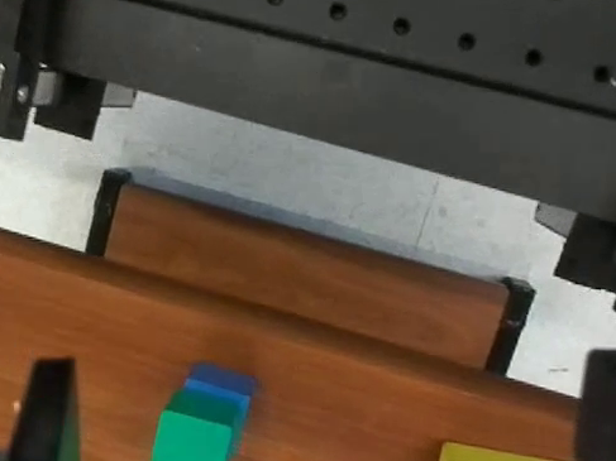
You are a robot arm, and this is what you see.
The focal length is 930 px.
So is pixel (506, 163) further from the camera than 800 mm, would you say? True or false?
False
which one is more distant pixel (89, 206) or pixel (166, 310)
Pixel (89, 206)
Depth to pixel (490, 34), please.
383 mm
Depth reading at pixel (220, 63)?
399 mm
Looking at this photo, what's the depth of pixel (252, 353)?
433 mm
Distance of pixel (333, 121) from the lens?
397 mm
